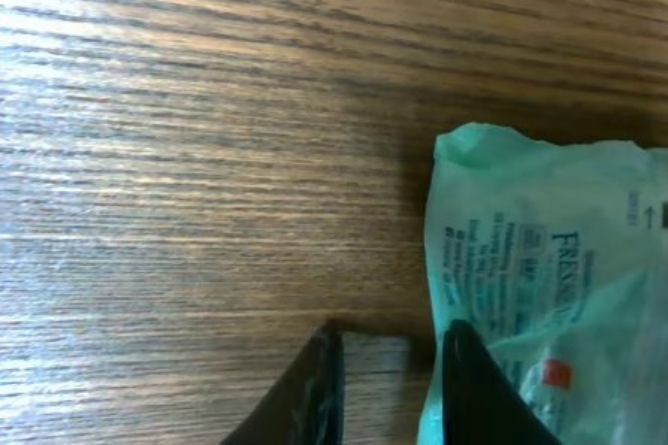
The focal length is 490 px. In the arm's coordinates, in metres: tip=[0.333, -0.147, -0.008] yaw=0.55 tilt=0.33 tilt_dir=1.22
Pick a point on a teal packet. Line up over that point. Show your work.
Teal packet: pixel (619, 279)
Going straight down, the gripper lands at: (384, 332)
Offset right in the picture ~ 0.041 m
Offset up in the picture ~ 0.015 m
Picture right, in the arm's axes = (cos(yaw), sin(yaw)) = (cos(0.55), sin(0.55)) = (0.853, 0.523)
Picture up, in the arm's axes = (-sin(yaw), cos(yaw)) = (-0.523, 0.853)
Move = offset right * picture right + offset up * picture up = 0.041 * (0.853, 0.523) + 0.015 * (-0.523, 0.853) = (0.027, 0.034) m
Target = tip + move = (0.333, -0.147) + (0.027, 0.034) = (0.360, -0.113) m
Length of the move = sqrt(0.027**2 + 0.034**2) = 0.043 m
Already lined up (within 0.02 m)? 0.043 >= 0.02, so no
